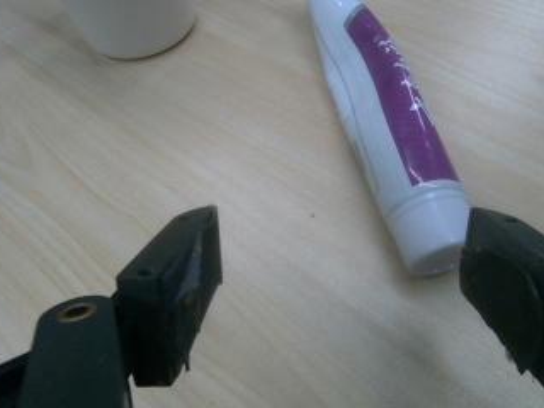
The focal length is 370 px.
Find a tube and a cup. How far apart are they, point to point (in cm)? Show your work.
Tube: pixel (412, 175), depth ~ 12.5 cm
Cup: pixel (131, 29), depth ~ 20.2 cm
Offset in the image plane ~ 15.8 cm
Depth offset = 20.2 - 12.5 = 7.7 cm
Total distance = sqrt(offset in the image plane**2 + depth offset**2) = sqrt(15.8**2 + 7.7**2) = 17.6 cm
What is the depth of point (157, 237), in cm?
7.9
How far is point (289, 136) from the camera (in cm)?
17.8
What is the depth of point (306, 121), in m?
0.183
